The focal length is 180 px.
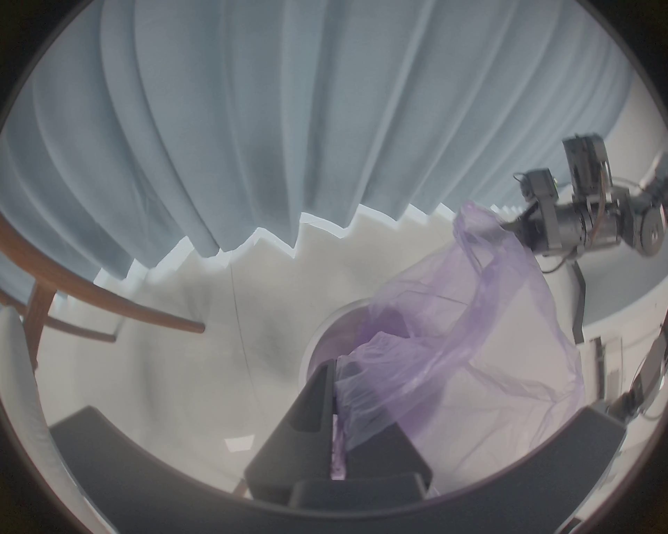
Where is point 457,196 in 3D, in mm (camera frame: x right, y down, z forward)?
(556, -316, 671)

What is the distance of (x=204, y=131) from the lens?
208 mm

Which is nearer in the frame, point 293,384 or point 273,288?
point 293,384

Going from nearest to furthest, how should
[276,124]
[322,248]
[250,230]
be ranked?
[276,124], [250,230], [322,248]

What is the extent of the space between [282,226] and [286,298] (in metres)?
0.19

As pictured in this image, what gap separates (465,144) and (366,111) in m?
0.38

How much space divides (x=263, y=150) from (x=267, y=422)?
590 mm

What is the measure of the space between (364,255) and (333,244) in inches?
4.14

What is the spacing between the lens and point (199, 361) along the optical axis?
14.05 inches

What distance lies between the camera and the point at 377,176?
52.4 centimetres

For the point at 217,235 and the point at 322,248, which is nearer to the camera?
the point at 217,235

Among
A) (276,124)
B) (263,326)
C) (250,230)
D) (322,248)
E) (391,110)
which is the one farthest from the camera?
(322,248)

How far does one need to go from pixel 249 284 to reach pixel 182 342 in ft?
0.81

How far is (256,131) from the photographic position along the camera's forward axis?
26.0cm

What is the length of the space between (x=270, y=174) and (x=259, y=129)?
90mm

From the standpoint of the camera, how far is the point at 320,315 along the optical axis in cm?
47.4

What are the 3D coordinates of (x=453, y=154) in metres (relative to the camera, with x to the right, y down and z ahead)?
(0.386, -0.364, 0.451)

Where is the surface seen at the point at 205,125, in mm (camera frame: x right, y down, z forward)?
(-206, -229, 202)

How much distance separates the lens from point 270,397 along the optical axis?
1.180ft

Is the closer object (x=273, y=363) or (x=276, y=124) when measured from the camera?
(x=276, y=124)

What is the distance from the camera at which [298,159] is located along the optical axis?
318 mm

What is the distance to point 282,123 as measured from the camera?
8.43 inches

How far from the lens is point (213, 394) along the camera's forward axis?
1.083 feet
